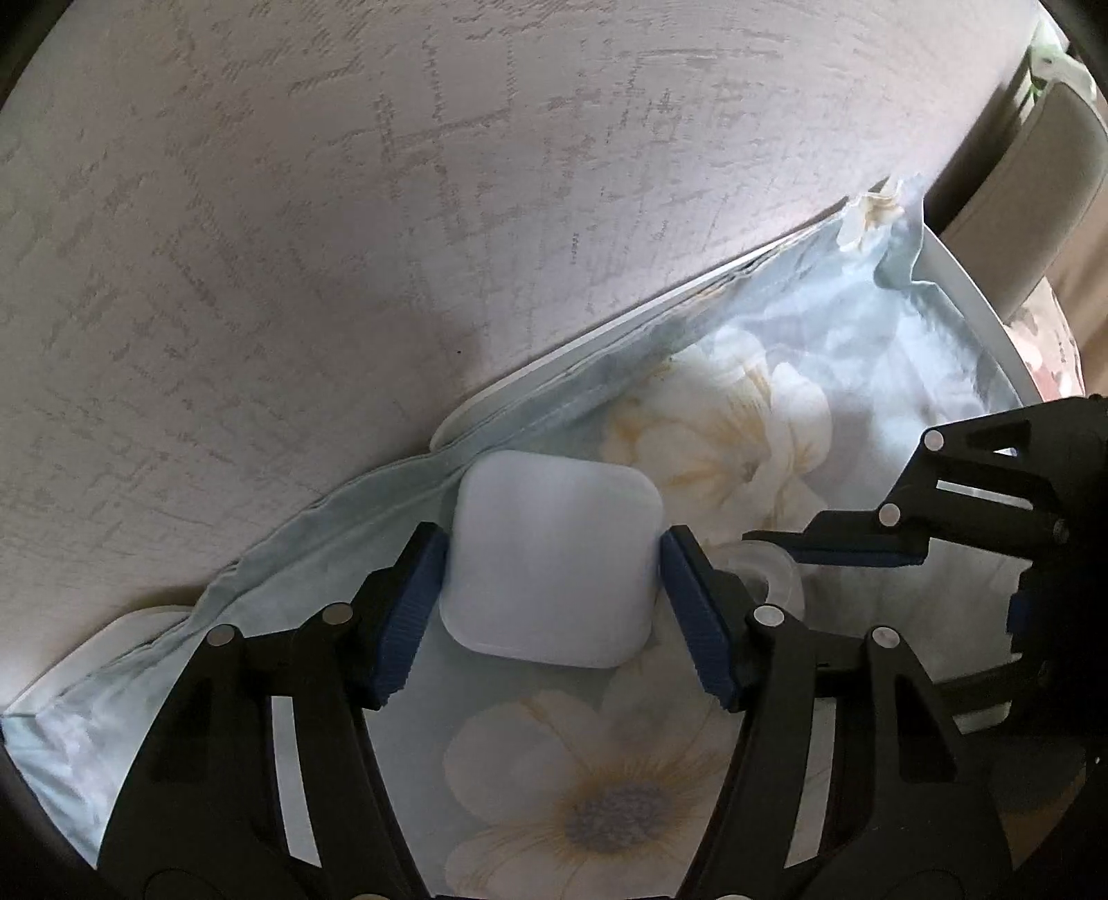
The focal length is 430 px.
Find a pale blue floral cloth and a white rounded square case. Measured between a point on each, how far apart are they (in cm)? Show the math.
Pale blue floral cloth: pixel (865, 388), depth ≈ 16.2 cm
White rounded square case: pixel (554, 574), depth ≈ 10.4 cm
Difference across the image ≈ 16.1 cm
Depth difference = 16.2 - 10.4 = 5.8 cm
Total distance = sqrt(difference across the image^2 + depth difference^2) = sqrt(16.1^2 + 5.8^2) = 17.1 cm
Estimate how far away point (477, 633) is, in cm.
10.4
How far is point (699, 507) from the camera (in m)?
0.14
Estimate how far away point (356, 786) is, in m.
0.04
